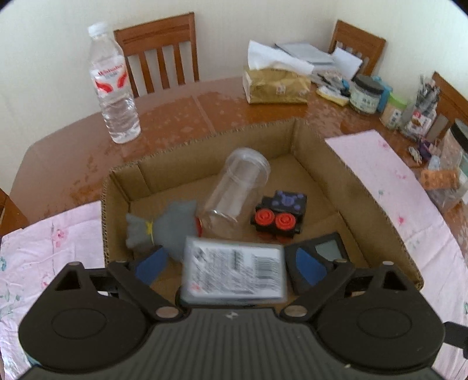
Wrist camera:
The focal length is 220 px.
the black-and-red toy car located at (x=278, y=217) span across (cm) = 4.8
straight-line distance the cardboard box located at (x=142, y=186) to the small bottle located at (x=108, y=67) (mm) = 193
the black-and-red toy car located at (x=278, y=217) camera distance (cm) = 21.0
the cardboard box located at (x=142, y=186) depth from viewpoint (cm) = 25.0
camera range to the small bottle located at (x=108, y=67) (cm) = 24.3
